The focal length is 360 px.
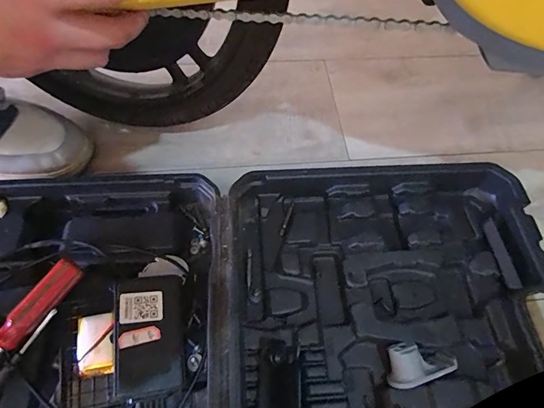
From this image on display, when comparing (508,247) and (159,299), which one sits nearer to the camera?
(159,299)

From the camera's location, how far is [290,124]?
1.672 ft

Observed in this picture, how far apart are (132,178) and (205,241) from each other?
10.7cm

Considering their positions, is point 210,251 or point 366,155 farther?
point 366,155

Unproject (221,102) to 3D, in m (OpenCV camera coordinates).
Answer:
(-0.060, -0.118, 0.426)

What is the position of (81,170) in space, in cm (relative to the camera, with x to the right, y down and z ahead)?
(-22.6, -4.0, 43.0)

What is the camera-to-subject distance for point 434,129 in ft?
1.694

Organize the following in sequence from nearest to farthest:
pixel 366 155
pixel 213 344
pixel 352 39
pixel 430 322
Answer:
1. pixel 213 344
2. pixel 430 322
3. pixel 366 155
4. pixel 352 39

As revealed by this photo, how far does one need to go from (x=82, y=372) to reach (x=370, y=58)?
0.570 metres

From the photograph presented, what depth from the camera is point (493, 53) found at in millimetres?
301

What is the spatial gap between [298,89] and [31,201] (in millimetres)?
377

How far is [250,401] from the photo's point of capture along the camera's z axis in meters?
0.312

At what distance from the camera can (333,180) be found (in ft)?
1.425

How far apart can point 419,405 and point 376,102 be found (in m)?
0.400

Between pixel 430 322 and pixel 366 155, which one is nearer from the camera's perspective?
pixel 430 322

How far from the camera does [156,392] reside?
0.301 metres

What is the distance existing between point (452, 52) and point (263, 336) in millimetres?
553

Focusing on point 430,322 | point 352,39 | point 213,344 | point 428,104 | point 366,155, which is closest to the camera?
point 213,344

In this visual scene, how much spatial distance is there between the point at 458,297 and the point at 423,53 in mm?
417

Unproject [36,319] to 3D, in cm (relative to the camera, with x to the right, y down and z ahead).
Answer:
(-20.8, 10.2, 32.0)

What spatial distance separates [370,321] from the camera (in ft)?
1.159

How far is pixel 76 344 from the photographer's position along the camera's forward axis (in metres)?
0.322

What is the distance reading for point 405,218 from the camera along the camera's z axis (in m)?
0.422
